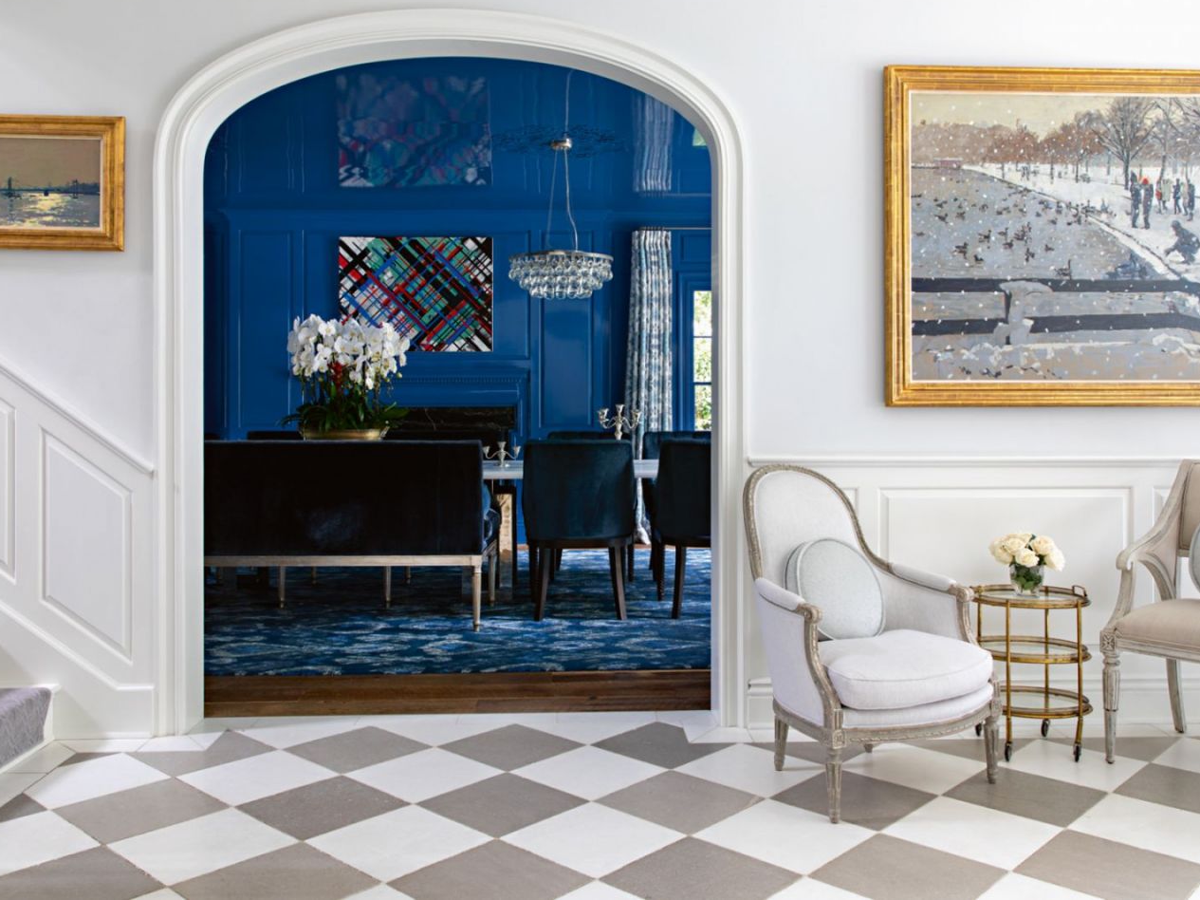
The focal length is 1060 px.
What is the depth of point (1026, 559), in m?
3.273
